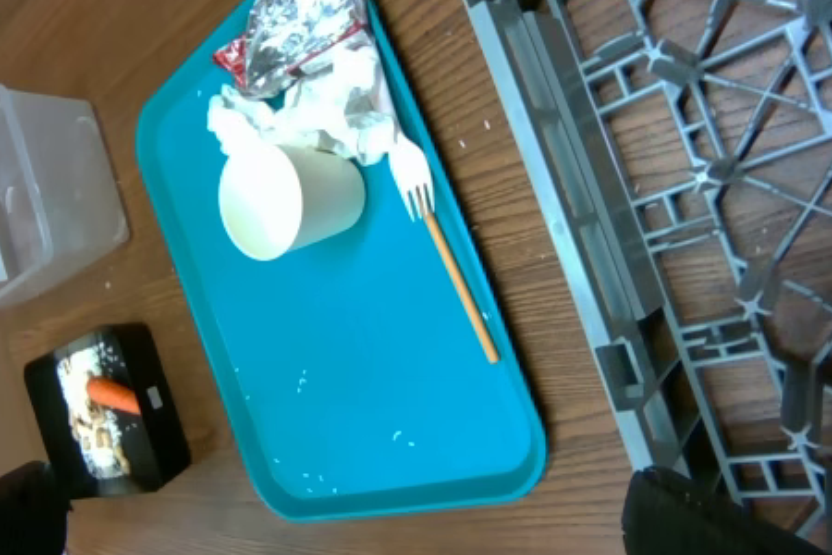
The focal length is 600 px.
Input: how big is the cup at (289, 187) lengthwise
In inches, please. Digits only.
Output: 3.9
Input: gripper aperture needed for the cup at (289, 187)? In inches, please. Digits only.
Output: 2.6
Input: At what distance from the camera does the grey rack at (651, 396) appear? In inches, please. Digits only.
Output: 10.5
